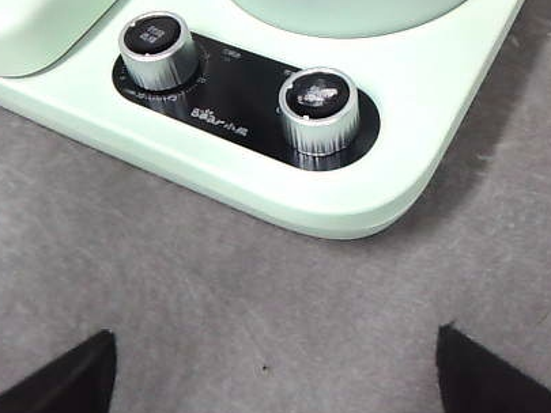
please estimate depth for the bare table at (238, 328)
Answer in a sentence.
The range from the camera to the bare table at (238, 328) is 28.2 cm.
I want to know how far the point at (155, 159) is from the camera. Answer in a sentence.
The estimated depth of the point at (155, 159) from the camera is 28.3 cm.
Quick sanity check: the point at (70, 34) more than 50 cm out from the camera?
no
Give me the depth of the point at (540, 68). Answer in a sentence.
The depth of the point at (540, 68) is 34.4 cm.
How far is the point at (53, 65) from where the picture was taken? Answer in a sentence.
Measured from the camera, the point at (53, 65) is 30.7 cm away.
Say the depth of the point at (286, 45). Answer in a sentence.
The point at (286, 45) appears at a camera distance of 29.9 cm.
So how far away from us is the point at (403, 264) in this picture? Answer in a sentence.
In camera coordinates, the point at (403, 264) has a depth of 29.0 cm.
